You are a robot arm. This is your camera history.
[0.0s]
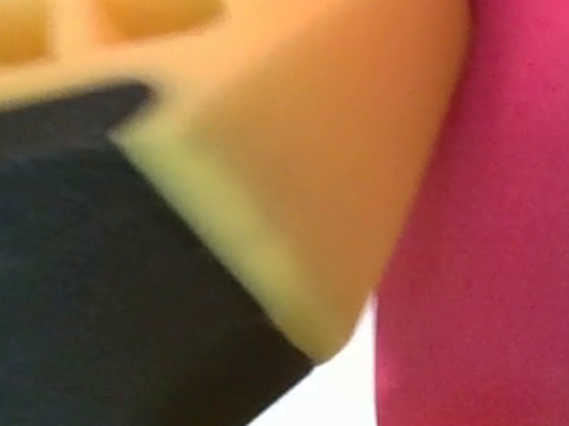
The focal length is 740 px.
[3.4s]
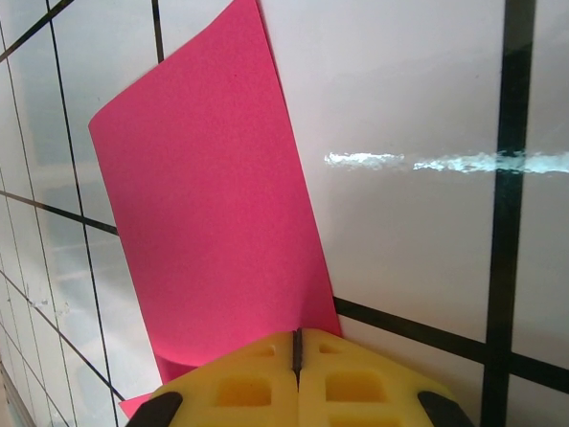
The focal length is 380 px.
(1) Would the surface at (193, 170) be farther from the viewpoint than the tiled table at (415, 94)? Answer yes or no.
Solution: yes
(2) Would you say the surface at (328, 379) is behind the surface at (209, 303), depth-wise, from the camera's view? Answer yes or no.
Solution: no
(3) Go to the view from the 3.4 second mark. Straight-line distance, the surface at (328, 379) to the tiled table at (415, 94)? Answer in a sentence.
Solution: The surface at (328, 379) and the tiled table at (415, 94) are 53 mm apart.
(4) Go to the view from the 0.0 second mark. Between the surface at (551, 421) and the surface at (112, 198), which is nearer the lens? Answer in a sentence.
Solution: In the comparison between the surface at (112, 198) and the surface at (551, 421), the closer to the camera is the surface at (112, 198).
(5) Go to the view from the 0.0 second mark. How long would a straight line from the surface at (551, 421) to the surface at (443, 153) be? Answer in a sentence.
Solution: Taking depth into account, the surface at (551, 421) and the surface at (443, 153) are 31 mm apart.
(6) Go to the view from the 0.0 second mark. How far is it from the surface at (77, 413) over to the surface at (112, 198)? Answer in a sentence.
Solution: The surface at (77, 413) and the surface at (112, 198) are 25 mm apart.
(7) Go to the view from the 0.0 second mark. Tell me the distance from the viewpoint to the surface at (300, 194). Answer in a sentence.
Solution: In camera coordinates, the surface at (300, 194) has a depth of 56 mm.
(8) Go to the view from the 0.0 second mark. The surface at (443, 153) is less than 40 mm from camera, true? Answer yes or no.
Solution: no
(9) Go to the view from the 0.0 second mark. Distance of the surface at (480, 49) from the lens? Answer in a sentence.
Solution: The estimated depth of the surface at (480, 49) from the camera is 74 mm.
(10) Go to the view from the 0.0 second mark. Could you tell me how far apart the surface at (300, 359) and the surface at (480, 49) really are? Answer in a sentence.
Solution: The real-world distance between the surface at (300, 359) and the surface at (480, 49) is approximately 36 mm.
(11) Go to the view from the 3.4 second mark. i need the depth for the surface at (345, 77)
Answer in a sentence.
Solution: The depth of the surface at (345, 77) is 73 mm.
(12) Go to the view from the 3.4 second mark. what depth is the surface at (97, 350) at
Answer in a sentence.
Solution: The range from the camera to the surface at (97, 350) is 227 mm.
